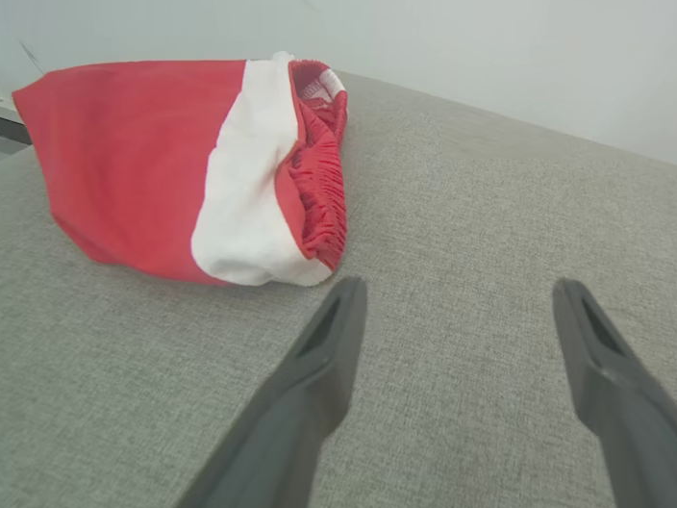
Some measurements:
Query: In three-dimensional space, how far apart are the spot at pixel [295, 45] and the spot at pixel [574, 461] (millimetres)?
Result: 612 mm
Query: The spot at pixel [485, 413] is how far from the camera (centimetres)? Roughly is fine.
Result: 17 cm
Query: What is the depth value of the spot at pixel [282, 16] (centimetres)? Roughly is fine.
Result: 63 cm
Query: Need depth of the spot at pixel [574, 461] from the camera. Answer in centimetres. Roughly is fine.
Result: 15 cm
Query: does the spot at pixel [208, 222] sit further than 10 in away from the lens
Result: no
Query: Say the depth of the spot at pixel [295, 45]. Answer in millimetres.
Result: 638 mm
